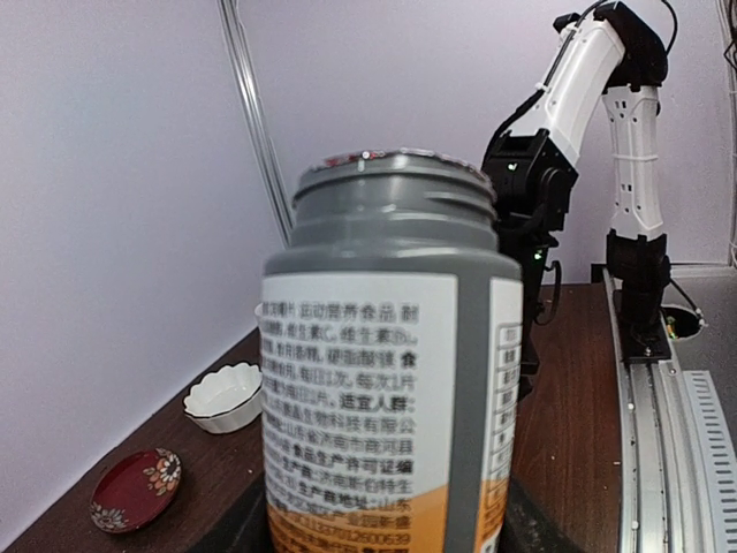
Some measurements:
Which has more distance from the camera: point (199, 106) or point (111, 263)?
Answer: point (199, 106)
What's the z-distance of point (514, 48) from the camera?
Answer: around 58.4 cm
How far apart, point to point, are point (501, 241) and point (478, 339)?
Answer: around 27.7 cm
